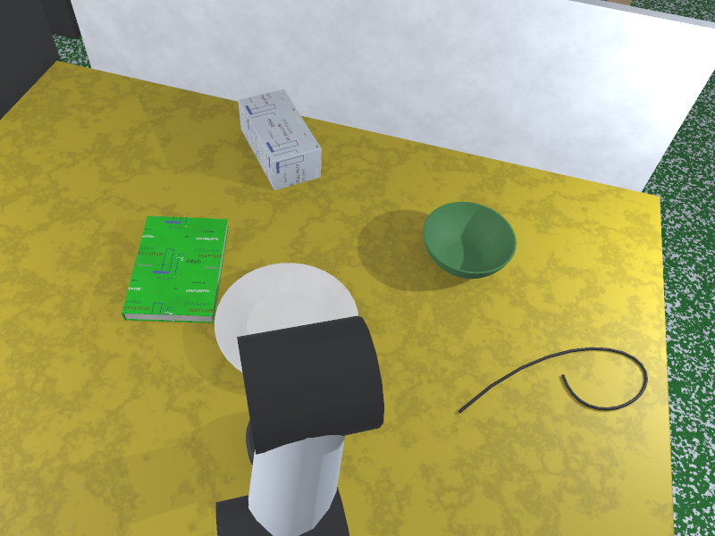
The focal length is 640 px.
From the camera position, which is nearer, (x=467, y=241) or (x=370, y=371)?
(x=370, y=371)

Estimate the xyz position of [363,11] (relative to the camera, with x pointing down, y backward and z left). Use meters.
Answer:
(-0.463, -1.152, -0.010)

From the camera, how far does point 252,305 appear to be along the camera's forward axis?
0.944 metres

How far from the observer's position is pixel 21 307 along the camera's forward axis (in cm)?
92.2

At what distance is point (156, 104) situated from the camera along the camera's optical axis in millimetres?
1212

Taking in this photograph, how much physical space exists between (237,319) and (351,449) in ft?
0.822

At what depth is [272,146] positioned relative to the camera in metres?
1.062

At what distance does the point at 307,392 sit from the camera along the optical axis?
439 millimetres

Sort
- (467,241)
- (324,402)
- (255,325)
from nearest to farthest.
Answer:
(324,402) → (255,325) → (467,241)

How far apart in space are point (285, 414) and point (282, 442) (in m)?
0.027

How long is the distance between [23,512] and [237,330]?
0.338 metres

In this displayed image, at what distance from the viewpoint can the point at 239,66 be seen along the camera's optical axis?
1.318 m

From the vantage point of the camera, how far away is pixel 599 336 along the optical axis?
3.140ft

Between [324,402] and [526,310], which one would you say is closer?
[324,402]

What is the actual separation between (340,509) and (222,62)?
107.0 cm

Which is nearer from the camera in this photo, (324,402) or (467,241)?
(324,402)

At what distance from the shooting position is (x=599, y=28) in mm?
1065

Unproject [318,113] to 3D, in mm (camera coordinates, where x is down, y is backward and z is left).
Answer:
(-328, -1361, 83)

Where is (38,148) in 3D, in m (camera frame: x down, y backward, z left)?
(-0.209, -1.120, 0.558)

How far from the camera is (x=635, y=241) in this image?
1.078m

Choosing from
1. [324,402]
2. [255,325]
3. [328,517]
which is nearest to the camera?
[324,402]

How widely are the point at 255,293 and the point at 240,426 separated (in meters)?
0.206

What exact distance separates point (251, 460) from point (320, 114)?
2.649 feet
